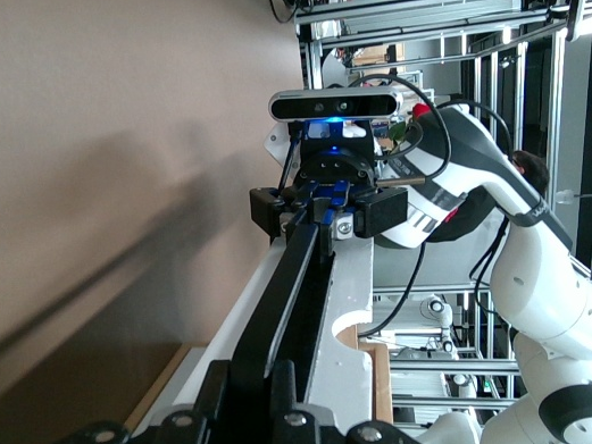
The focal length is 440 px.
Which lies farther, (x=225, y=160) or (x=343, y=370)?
(x=225, y=160)

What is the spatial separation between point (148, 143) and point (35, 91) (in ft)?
0.47

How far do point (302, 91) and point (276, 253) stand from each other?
0.16 m

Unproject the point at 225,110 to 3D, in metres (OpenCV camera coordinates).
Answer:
(-0.103, -0.162, 0.635)

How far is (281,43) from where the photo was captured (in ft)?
3.58

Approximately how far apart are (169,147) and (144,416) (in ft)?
0.84

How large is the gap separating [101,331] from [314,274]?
0.18 metres

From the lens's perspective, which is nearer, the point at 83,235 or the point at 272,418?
the point at 272,418

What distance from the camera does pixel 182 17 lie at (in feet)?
1.64

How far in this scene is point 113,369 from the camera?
334mm

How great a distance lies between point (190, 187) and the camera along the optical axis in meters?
0.50

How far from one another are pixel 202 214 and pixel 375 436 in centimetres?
44.7

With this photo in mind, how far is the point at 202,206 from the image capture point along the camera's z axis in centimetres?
53.2

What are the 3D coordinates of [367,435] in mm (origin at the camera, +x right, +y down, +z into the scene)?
(18, 53, 109)

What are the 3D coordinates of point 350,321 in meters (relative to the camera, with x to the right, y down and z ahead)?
(0.029, 0.054, 0.238)

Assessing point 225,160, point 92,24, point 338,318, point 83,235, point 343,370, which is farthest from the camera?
point 225,160

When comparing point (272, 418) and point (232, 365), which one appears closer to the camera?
point (272, 418)

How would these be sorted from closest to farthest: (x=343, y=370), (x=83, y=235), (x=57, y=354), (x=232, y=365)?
1. (x=232, y=365)
2. (x=343, y=370)
3. (x=57, y=354)
4. (x=83, y=235)

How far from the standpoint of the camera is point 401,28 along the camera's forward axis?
200.8cm

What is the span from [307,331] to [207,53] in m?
0.47

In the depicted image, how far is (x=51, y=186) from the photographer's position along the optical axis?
0.915 feet

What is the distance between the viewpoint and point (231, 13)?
688 millimetres

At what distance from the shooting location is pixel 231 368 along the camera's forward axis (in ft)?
0.48
